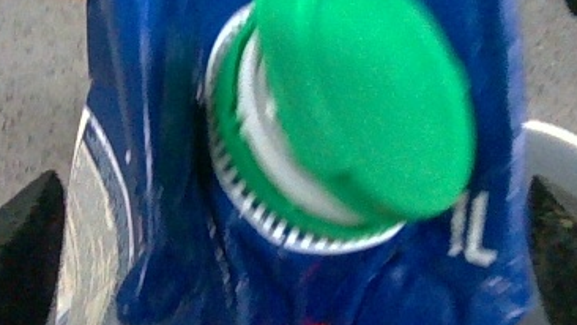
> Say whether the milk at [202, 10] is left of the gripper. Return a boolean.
True
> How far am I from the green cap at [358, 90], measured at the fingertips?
The green cap at [358, 90] is 45 mm away.
